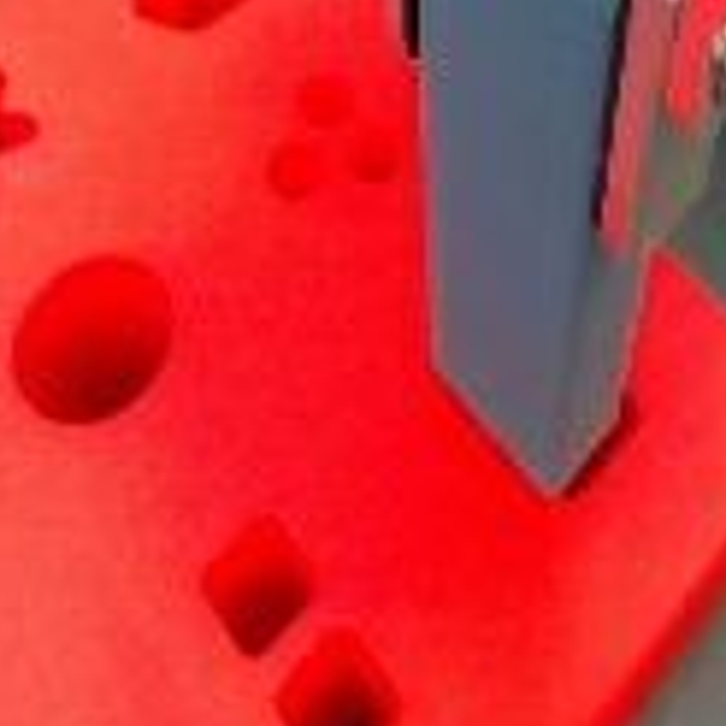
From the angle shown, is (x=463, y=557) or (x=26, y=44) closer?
(x=463, y=557)

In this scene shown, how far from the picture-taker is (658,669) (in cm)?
20.3

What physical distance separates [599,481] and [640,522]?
0.035 ft

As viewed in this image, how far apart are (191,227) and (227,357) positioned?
3.1 centimetres

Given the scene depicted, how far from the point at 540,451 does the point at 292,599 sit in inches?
2.66

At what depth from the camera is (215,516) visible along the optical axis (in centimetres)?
19.6

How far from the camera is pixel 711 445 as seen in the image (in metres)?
0.194

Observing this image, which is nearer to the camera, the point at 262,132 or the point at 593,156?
the point at 593,156

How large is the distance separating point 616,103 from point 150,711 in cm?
12.0

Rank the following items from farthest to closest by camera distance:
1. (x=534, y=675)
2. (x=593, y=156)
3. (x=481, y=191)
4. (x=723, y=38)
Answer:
(x=534, y=675), (x=481, y=191), (x=593, y=156), (x=723, y=38)

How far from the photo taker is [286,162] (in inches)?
9.49

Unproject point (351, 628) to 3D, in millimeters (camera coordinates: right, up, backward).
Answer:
(-2, -39, -184)

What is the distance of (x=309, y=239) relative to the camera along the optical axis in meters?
0.225

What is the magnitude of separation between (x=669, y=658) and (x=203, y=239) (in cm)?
13.4

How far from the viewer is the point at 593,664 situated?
0.177m

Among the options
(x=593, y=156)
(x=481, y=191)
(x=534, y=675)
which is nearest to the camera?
(x=593, y=156)

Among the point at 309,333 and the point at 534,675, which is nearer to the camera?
the point at 534,675

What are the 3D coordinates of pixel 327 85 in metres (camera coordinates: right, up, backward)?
(-0.009, 0.056, -0.250)

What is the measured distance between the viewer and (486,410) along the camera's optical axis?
0.183 m

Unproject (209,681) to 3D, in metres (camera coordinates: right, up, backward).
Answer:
(-0.028, -0.045, -0.181)

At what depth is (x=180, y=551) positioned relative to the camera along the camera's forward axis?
193 mm

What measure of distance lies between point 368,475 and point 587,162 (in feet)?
0.286

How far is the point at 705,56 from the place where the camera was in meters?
0.104
